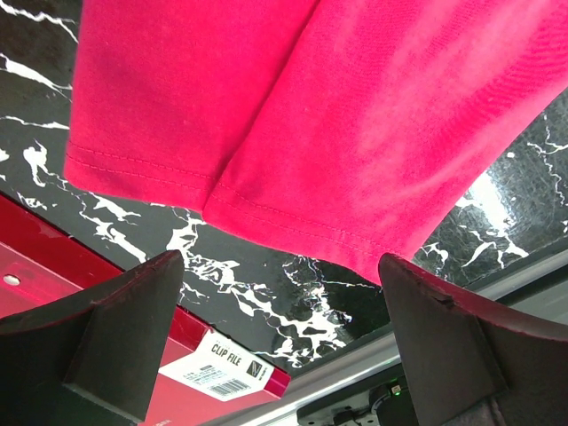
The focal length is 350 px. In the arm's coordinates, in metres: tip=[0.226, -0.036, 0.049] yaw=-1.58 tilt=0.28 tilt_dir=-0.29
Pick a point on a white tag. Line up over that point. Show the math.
White tag: at (222, 368)
Going straight down, the gripper lands at: (276, 220)
Gap right in the image ≈ -0.039 m
Gap up in the image ≈ -0.129 m
Image right, in the arm's axes = (cos(yaw), sin(yaw)) = (cos(-1.58), sin(-1.58)) = (-0.009, -1.000)
Image up, in the arm's axes = (-sin(yaw), cos(yaw)) = (1.000, -0.009)
Move = gap right * image right + gap up * image up = -0.039 * (-0.009, -1.000) + (-0.129) * (1.000, -0.009) = (-0.129, 0.040) m
Goal = tip + move = (0.226, -0.036) + (-0.129, 0.040) = (0.097, 0.004) m
Distance to move = sqrt((-0.129)^2 + 0.040^2) = 0.135 m
Lined up before moving (within 0.02 m)? 0.135 >= 0.02, so no
